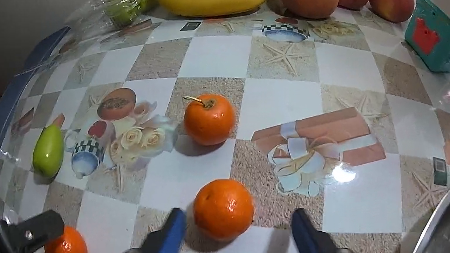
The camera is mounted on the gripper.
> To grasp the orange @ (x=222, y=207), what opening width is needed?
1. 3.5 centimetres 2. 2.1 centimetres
1
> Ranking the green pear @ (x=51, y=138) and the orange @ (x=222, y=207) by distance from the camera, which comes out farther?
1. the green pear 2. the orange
1
